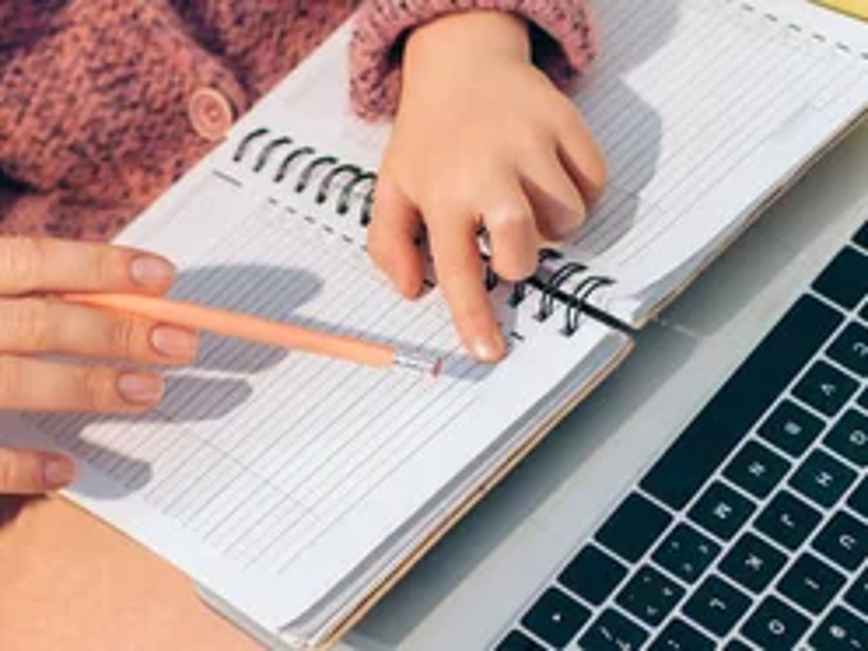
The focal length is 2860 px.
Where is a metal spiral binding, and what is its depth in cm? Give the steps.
Pixel: (362, 197)
Edges: (243, 141), (593, 316)
Size in pixels = √((593 − 243)² + (316 − 141)²) = 391 px
Physical size ≈ 13.2 cm
Depth = focal length × physical size / size in pixels = 2860 × 13.2 / 391 = 96.6 cm
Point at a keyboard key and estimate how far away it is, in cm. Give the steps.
Pixel: (740, 400)
Edges: (659, 498), (827, 306)
Size in pixels = √((827 − 659)² + (498 − 306)²) = 255 px
Physical size ≈ 8.1 cm
Depth = focal length × physical size / size in pixels = 2860 × 8.1 / 255 = 90.8 cm
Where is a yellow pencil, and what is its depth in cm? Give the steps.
Pixel: (260, 330)
Edges: (64, 295), (435, 365)
Size in pixels = √((435 − 64)² + (365 − 295)²) = 378 px
Physical size ≈ 11.8 cm
Depth = focal length × physical size / size in pixels = 2860 × 11.8 / 378 = 89.3 cm
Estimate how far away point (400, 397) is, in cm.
90.2
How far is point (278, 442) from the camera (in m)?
0.90
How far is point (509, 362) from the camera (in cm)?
89.8
